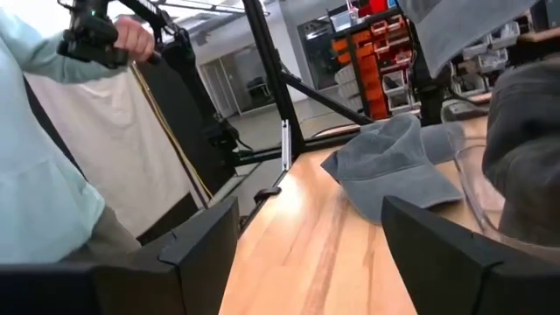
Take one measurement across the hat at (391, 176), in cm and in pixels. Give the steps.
True size ≈ 13.5 cm
Opposite edges: (351, 200), (426, 157)
Apparent size = sqrt((426 - 351)^2 + (200 - 157)^2) = 86 px
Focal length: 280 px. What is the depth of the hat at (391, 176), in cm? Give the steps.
Depth = focal length * true size / apparent size = 280 * 13.5 / 86 = 44.0 cm
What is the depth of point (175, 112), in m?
2.874
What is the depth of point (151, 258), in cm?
6.1
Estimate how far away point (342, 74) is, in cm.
307.1
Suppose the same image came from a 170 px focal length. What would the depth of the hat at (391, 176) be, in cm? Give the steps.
Depth = focal length * true size / apparent size = 170 * 13.5 / 86 = 26.7 cm
